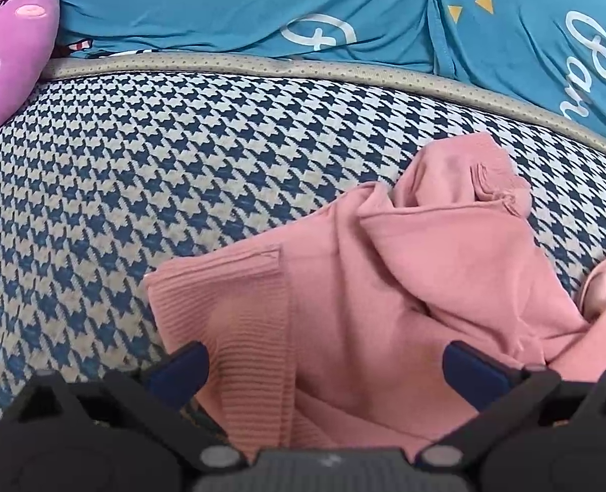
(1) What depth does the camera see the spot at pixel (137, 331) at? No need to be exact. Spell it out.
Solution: Eighteen centimetres
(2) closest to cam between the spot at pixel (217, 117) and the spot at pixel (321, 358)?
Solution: The spot at pixel (321, 358)
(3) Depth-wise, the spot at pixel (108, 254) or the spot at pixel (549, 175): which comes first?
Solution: The spot at pixel (108, 254)
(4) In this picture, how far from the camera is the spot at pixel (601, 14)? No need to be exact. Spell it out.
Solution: Twenty-three centimetres
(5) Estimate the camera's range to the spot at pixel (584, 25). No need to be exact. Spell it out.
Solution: Twenty-four centimetres
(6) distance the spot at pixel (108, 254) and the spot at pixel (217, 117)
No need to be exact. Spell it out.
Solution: Fourteen centimetres
